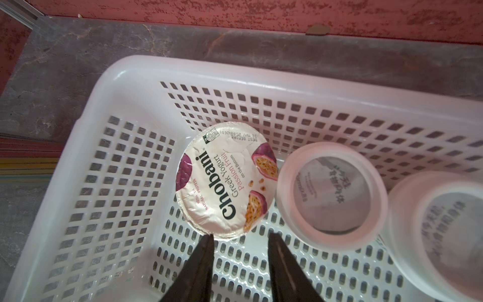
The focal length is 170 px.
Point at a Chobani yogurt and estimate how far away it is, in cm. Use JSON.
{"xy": [227, 175], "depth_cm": 15.5}
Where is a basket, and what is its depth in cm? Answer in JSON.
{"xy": [111, 232], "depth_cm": 17.1}
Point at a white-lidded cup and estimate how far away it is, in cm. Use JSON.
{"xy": [331, 189], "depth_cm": 12.3}
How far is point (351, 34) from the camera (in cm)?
23.9
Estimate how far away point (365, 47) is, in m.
0.213
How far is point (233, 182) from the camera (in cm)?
15.2
